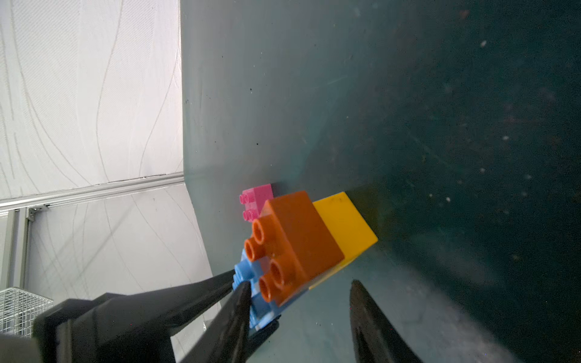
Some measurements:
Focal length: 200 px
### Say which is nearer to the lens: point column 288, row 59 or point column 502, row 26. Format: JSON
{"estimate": "point column 502, row 26"}

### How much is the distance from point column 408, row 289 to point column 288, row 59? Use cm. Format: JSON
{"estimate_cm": 15.3}

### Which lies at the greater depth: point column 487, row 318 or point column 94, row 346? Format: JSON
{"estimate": "point column 94, row 346"}

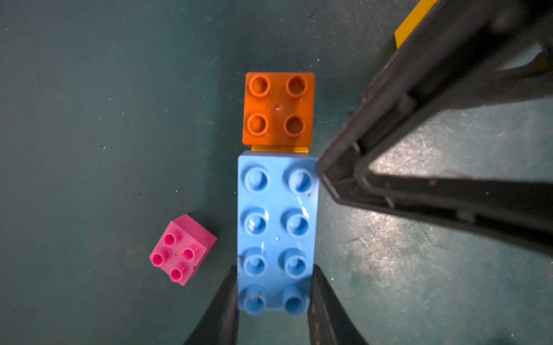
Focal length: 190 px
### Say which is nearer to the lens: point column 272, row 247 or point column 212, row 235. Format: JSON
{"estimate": "point column 272, row 247"}

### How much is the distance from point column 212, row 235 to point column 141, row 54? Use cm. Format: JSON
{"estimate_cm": 14.0}

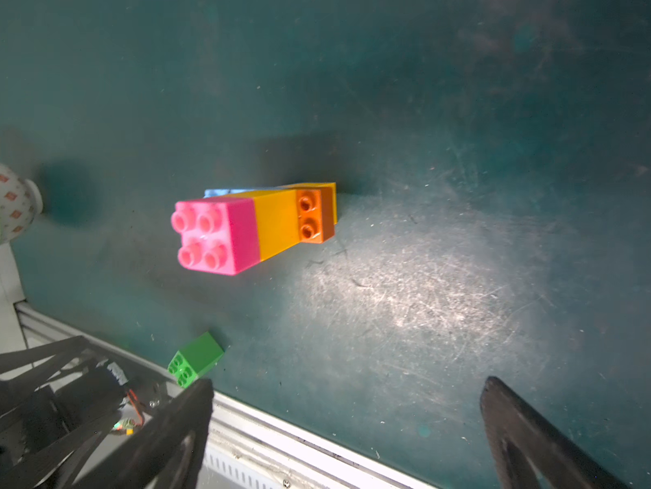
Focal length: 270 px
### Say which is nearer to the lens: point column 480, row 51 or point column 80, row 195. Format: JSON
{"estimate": "point column 480, row 51"}

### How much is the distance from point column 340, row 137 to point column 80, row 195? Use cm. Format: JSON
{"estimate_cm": 38.6}

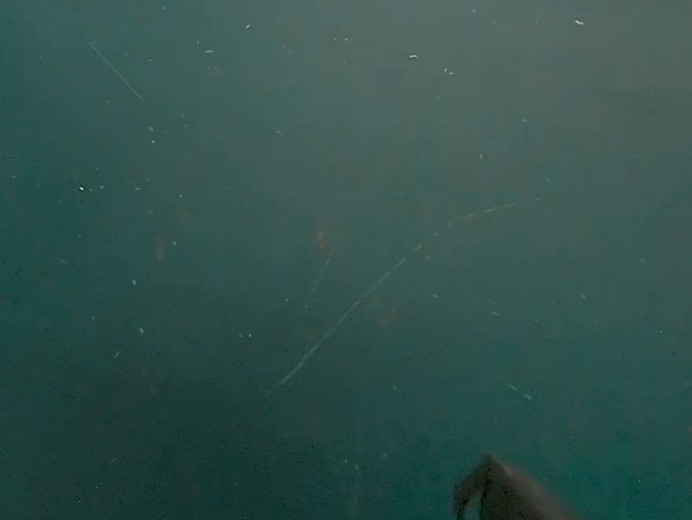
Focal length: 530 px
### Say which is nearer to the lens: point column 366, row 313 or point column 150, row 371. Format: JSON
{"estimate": "point column 150, row 371"}

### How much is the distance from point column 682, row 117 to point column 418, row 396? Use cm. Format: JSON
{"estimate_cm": 19.6}

